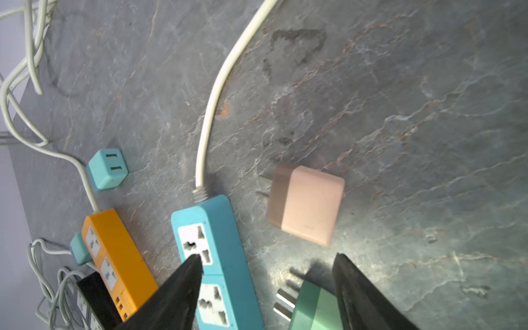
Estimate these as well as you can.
Would the gripper's fingertips stop short of the blue power strip on a forward move of 3 centimeters? -> Yes
Relative to the blue power strip, is the beige plug located at (307, 190) on the left or the right in the image? -> Right
Quick one: in the image, is the beige plug located at (307, 190) down or up from the green plug located at (316, 308)? -> Up
